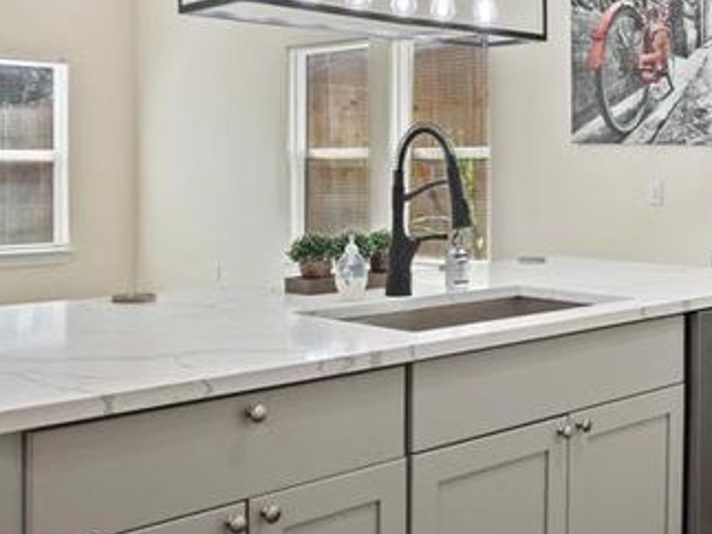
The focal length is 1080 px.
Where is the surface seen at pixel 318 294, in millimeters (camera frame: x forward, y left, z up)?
(2937, 84, -68)

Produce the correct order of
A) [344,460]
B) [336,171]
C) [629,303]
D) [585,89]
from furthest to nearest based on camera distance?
[336,171] > [585,89] > [629,303] > [344,460]

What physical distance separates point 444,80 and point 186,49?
2.81 metres

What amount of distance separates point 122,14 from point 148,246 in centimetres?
186

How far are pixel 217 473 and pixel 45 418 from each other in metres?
0.32

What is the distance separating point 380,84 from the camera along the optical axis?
273 inches

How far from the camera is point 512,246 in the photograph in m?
6.01

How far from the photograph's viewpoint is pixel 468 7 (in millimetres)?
6210

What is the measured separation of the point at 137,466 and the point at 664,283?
172cm

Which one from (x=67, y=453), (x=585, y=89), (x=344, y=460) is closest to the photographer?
(x=67, y=453)

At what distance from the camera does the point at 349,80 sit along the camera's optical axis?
7.28m

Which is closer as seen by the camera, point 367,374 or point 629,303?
point 367,374

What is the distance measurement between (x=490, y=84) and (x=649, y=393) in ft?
12.2

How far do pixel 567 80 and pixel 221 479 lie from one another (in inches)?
165

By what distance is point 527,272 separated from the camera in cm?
327

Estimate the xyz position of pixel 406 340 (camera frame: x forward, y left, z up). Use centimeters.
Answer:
(211, -10, -14)

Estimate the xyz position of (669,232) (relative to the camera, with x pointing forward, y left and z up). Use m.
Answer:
(5.19, -1.55, 0.16)

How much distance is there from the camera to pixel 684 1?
16.3 feet

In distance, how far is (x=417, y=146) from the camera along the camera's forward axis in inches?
263

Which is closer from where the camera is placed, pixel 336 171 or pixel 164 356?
pixel 164 356

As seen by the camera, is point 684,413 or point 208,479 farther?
point 684,413

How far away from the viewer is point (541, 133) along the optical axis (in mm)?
5803

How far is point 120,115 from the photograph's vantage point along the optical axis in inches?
358
